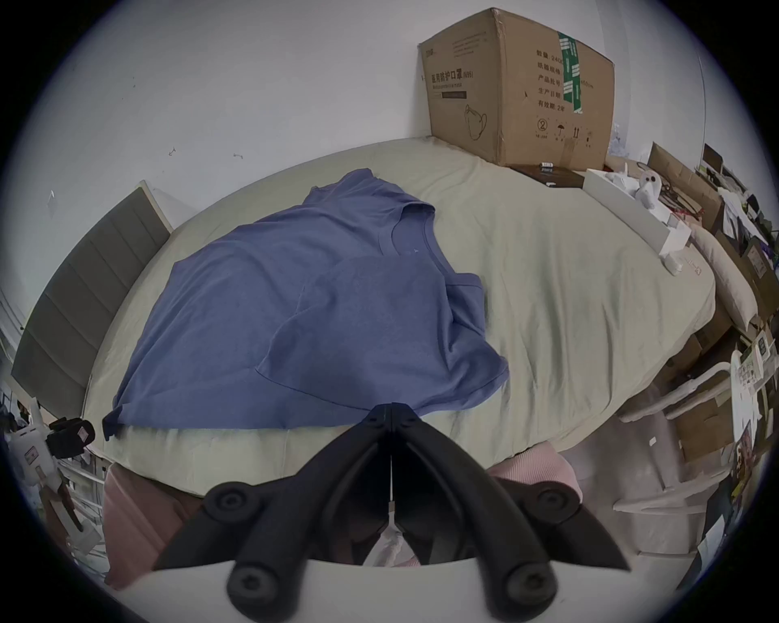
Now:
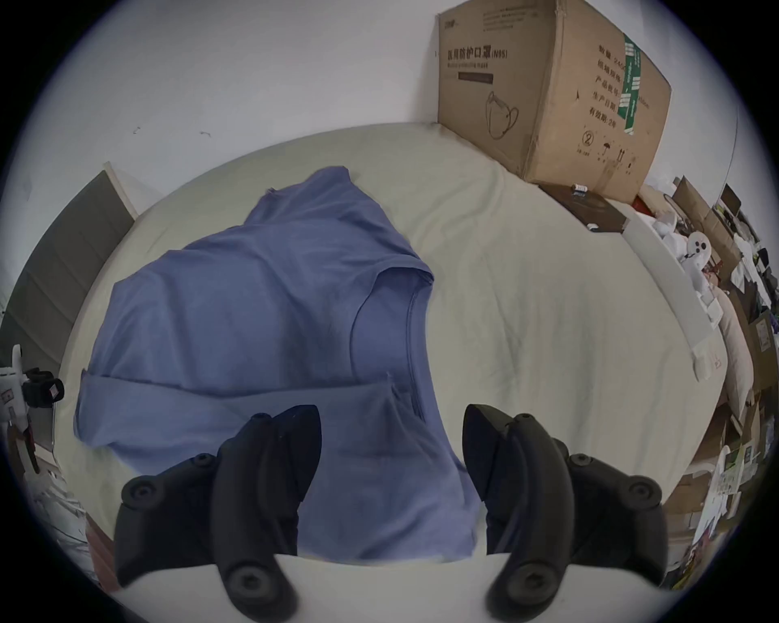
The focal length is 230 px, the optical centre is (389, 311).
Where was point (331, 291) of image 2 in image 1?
[376, 223]
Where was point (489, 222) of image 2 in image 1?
[469, 187]
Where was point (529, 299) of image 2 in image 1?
[496, 217]
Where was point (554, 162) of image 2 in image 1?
[519, 148]
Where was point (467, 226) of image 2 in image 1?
[454, 190]
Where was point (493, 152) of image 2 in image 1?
[475, 150]
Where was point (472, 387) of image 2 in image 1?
[464, 249]
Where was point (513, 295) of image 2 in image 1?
[485, 215]
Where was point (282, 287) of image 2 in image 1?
[343, 226]
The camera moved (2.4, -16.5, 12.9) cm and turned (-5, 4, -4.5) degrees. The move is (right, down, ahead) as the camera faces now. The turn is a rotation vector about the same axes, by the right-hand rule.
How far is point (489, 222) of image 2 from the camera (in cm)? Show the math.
In image 1: (469, 187)
Lens distortion: too large to triangulate
Estimated depth ≈ 28.6 cm
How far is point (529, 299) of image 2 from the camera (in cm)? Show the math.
In image 1: (496, 217)
Lens distortion: too large to triangulate
Estimated depth ≈ 21.3 cm
